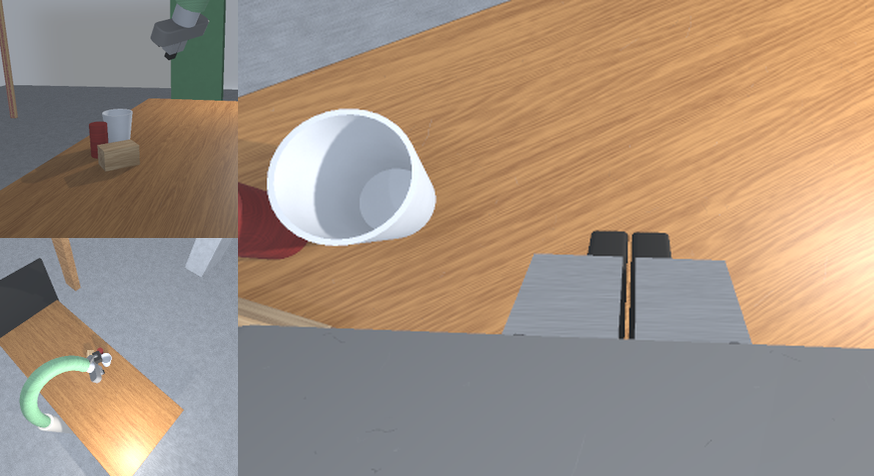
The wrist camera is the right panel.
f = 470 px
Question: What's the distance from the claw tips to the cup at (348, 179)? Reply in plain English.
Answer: Straight-line range from the fingertips to the cup at (348, 179): 0.232 m.

